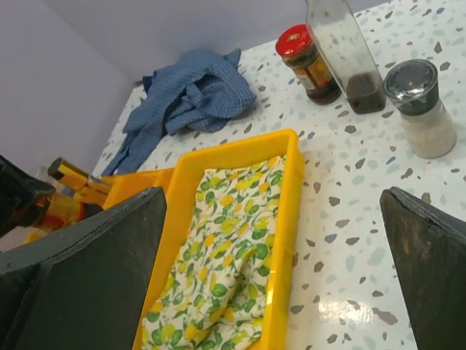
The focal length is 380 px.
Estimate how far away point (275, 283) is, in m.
0.461
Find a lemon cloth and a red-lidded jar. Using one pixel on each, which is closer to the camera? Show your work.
Lemon cloth: at (204, 319), depth ~ 49.5 cm
Red-lidded jar: at (296, 47), depth ~ 57.9 cm
Compare the depths: 49.5 < 57.9
Closer to the camera: lemon cloth
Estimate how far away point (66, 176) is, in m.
0.685
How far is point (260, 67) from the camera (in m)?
0.839
